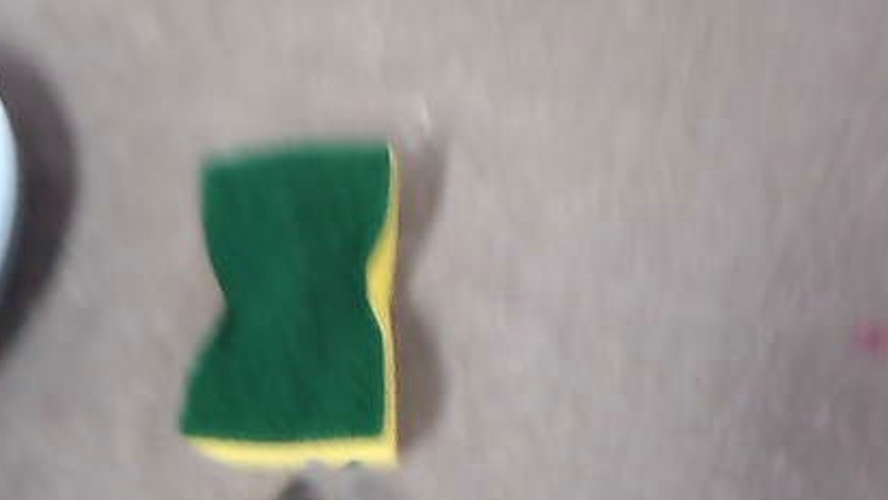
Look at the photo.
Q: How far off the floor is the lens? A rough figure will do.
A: It's 30 cm up.
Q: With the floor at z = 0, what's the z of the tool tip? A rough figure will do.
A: The drop is 17 cm.
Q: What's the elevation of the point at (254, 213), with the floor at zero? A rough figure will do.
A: It's 3 cm up.
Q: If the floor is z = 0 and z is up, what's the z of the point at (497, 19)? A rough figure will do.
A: It's 0 cm up.
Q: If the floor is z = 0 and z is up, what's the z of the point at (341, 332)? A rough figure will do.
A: It's 3 cm up.
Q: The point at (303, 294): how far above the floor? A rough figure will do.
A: Its height is 3 cm.
